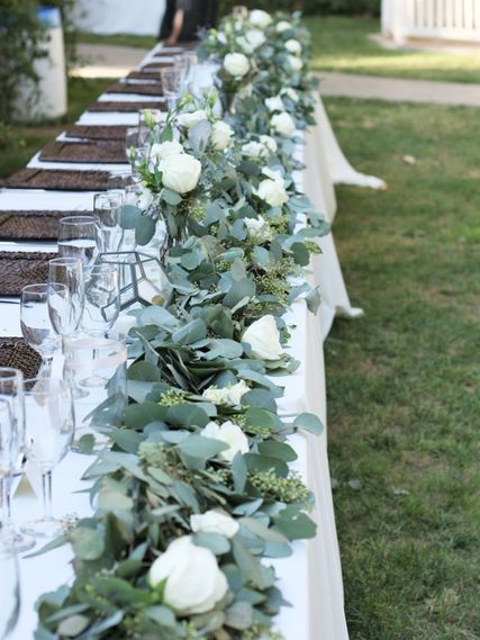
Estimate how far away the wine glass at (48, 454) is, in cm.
172.0
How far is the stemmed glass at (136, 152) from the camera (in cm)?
368.6
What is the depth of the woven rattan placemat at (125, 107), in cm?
552.3
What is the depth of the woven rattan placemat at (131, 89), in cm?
602.0
